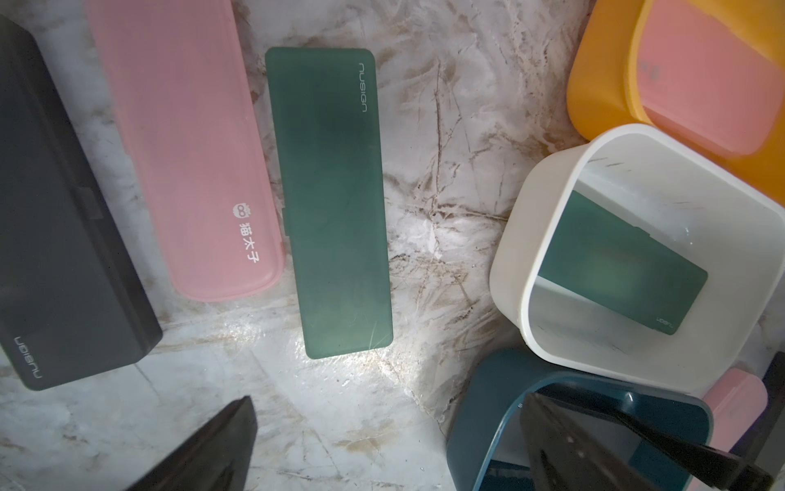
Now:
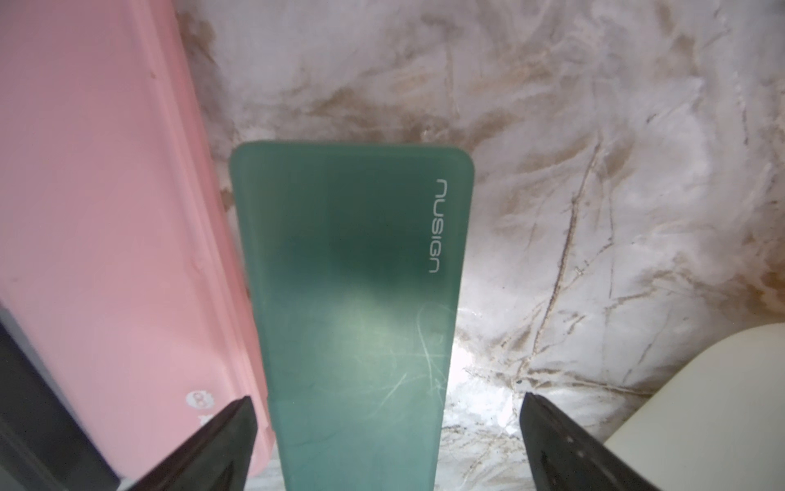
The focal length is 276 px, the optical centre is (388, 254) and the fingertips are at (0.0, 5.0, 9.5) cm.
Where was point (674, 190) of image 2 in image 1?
[482, 87]
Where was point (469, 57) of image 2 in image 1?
[370, 23]
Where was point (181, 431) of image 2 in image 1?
[227, 239]
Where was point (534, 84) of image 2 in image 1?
[402, 35]
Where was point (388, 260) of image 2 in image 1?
[342, 105]
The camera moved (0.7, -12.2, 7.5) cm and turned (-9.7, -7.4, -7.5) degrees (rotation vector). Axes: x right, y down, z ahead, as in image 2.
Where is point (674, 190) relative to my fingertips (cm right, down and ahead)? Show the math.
Match in image 1: (482, 87)
Lens distortion: small, but non-square pixels can throw off triangulation
Depth by eye ≈ 10.7 cm
Right of the camera = (x - centre x) · depth / focal length = (674 - 388) · 10.7 / 276 = 11.1 cm
Down from the camera = (y - centre y) · depth / focal length = (190 - 254) · 10.7 / 276 = -2.5 cm
Offset = (right, down, depth) - fingertips = (11.1, -2.5, 10.7) - (0.0, 5.0, 9.5) = (11.1, -7.5, 1.2) cm
Between the fingers? no
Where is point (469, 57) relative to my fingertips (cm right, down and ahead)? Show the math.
Match in image 1: (370, 23)
Lens distortion: small, but non-square pixels can throw off triangulation
Depth by eye ≈ 8.9 cm
Right of the camera ≈ 2.6 cm
Down from the camera ≈ -6.0 cm
Offset = (right, down, depth) - fingertips = (2.6, -6.0, 8.9) - (0.0, 5.0, 9.5) = (2.6, -11.0, -0.6) cm
Between the fingers? no
